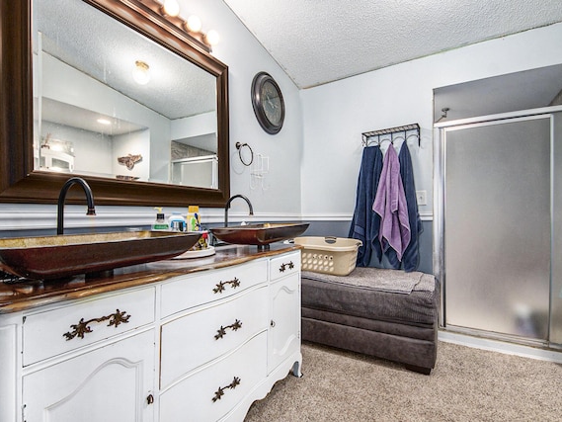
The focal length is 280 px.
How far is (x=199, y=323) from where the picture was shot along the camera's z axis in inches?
38.0

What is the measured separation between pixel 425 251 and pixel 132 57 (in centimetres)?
244

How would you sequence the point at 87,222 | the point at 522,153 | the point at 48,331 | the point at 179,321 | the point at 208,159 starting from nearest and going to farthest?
1. the point at 48,331
2. the point at 179,321
3. the point at 87,222
4. the point at 208,159
5. the point at 522,153

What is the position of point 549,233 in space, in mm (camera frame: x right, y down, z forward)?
(1948, 165, 2007)

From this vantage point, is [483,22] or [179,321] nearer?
[179,321]

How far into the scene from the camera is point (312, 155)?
9.59 ft

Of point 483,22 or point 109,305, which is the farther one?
point 483,22

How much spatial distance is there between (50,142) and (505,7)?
276cm

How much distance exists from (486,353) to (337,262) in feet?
4.13

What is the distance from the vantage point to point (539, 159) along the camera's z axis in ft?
6.73

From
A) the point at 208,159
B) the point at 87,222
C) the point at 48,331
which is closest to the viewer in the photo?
the point at 48,331

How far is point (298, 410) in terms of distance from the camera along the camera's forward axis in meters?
1.40

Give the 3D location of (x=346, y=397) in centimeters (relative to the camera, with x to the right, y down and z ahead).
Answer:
(35, 101, 150)

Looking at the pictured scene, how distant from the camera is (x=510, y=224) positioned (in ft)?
7.00

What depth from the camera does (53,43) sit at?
3.47 ft

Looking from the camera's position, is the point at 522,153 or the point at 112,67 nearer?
the point at 112,67

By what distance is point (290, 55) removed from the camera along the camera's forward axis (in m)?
2.46

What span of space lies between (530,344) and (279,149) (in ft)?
8.04

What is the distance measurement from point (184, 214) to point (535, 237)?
2472 mm

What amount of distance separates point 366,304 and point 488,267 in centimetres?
114

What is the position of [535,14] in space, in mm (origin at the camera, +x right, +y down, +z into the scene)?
(1762, -1358, 1914)

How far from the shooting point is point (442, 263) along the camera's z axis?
2327 mm

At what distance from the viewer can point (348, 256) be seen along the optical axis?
2.07m
